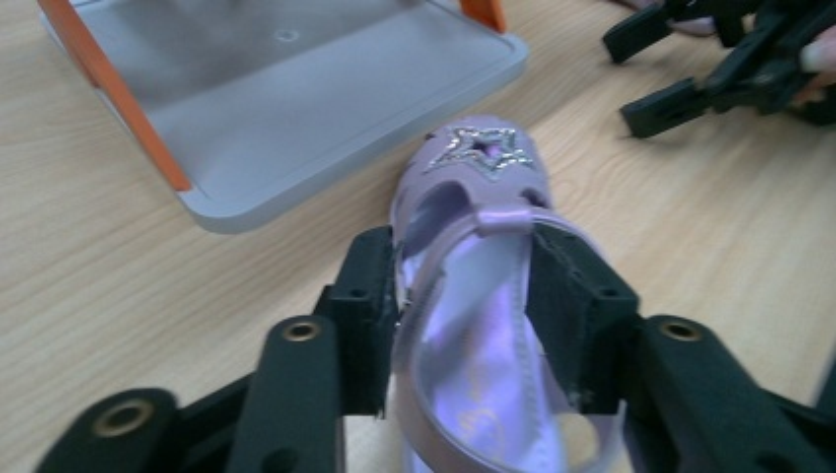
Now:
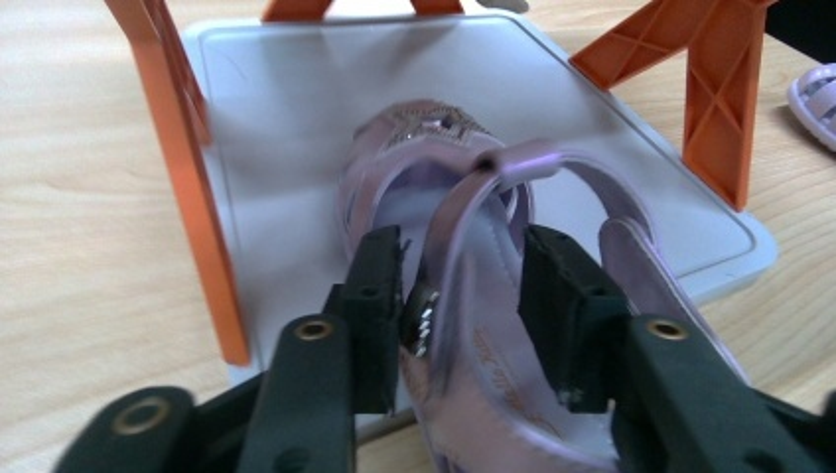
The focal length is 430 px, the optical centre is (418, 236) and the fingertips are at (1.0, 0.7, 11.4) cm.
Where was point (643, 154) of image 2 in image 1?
[435, 16]
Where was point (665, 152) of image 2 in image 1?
[450, 10]
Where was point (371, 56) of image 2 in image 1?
out of view
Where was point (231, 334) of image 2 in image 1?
[170, 168]
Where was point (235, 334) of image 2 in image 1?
[174, 169]
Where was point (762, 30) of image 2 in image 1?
out of view
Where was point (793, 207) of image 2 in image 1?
[546, 26]
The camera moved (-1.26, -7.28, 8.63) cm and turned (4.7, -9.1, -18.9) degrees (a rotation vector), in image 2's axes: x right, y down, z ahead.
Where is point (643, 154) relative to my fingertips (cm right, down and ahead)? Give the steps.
Match in image 1: (435, 16)
Lens distortion: small
Corrected for the turn = (435, 16) rotated by (-4.7, 9.1, 18.9) degrees = (566, 80)
Shift in x = 566 - 643 = -77 px
Pixels from centre = 566 - 418 = 148 px
Depth = (focal length * move right - pixels from centre * move ahead) / shift = (430 * (-1.26) - 148 * 8.63) / (-77) = (-541.8 - 1277.24) / (-77) = -1819.04 / (-77) = 23.6 cm
Right of the camera ~ 12.5 cm
Down from the camera ~ -4.6 cm
Offset = (right, down, depth) - fingertips = (12.5, -4.6, 23.6) - (1.0, 0.7, 11.4) = (11.5, -5.3, 12.2) cm
Between the fingers? no
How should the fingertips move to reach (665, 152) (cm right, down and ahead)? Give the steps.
Match in image 1: (450, 10)
Lens distortion: small
Corrected for the turn = (450, 10) rotated by (-4.7, 9.1, 18.9) degrees = (583, 79)
Shift in x = 583 - 665 = -82 px
Pixels from centre = 583 - 418 = 165 px
Depth = (focal length * move right - pixels from centre * move ahead) / shift = (430 * (-1.26) - 165 * 8.63) / (-82) = (-541.8 - 1423.95) / (-82) = -1965.75 / (-82) = 24.0 cm
Right of the camera ~ 14.0 cm
Down from the camera ~ -4.7 cm
Offset = (right, down, depth) - fingertips = (14.0, -4.7, 24.0) - (1.0, 0.7, 11.4) = (13.0, -5.4, 12.6) cm
Between the fingers? no
